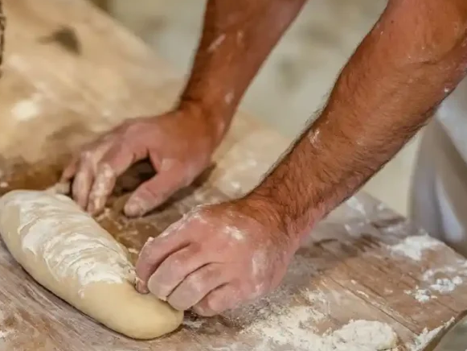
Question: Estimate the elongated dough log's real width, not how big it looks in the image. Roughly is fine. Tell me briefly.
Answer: Something like 76 mm.

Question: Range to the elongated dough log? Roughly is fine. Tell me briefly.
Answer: 1115 mm from the camera.

